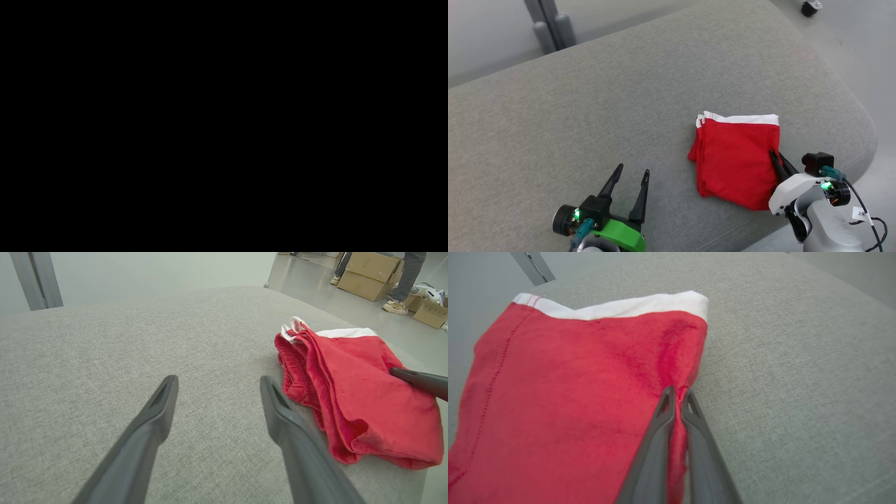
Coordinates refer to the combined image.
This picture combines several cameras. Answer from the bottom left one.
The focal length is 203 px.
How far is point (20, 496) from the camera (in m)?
0.108
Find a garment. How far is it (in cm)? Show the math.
Location: (354, 394)
Edge pixels: (291, 324), (422, 469)
Size in pixels = sqrt((422 - 291)^2 + (469 - 324)^2) = 195 px
Physical size ≈ 18.9 cm
Depth = focal length * physical size / size in pixels = 203 * 18.9 / 195 = 19.7 cm
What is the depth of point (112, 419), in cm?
15.5
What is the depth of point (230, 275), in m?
0.892
